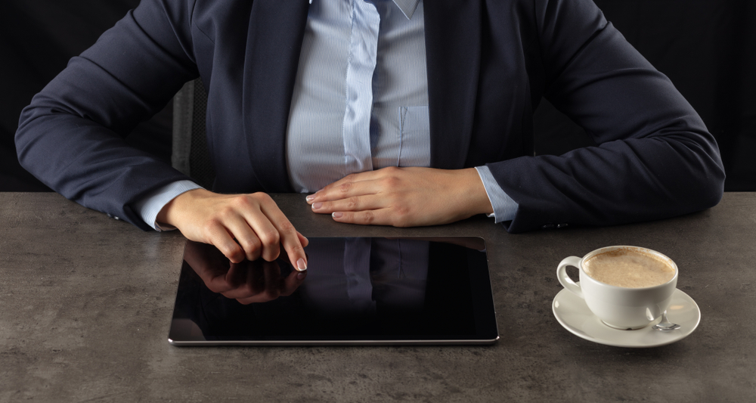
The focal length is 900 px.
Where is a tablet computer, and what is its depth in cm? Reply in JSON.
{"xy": [339, 296], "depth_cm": 74.8}
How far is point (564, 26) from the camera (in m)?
1.038
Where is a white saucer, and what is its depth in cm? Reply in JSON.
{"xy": [619, 338], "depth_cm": 69.2}
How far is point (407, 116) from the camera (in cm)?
103.1
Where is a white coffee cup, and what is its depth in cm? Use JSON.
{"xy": [620, 297], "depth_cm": 68.0}
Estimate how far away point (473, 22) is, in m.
1.013
